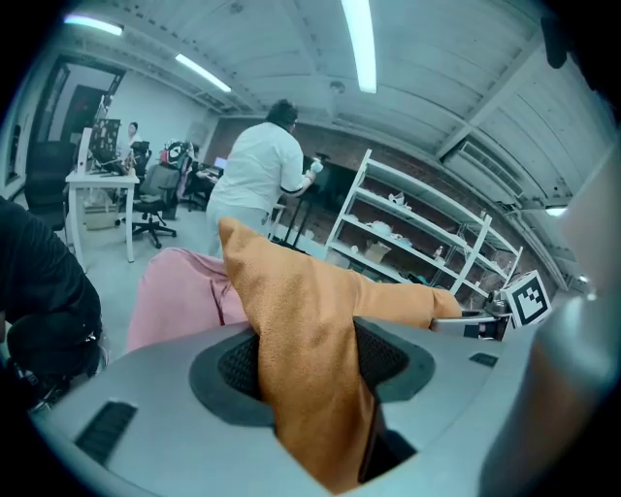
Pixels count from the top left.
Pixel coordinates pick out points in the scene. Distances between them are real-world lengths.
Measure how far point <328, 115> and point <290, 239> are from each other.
about 8.3 feet
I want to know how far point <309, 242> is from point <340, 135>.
about 7.0 feet
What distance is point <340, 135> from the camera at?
about 7.7 feet
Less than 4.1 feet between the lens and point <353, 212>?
no
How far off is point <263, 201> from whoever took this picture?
about 2.4 feet
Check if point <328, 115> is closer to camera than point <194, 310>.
no
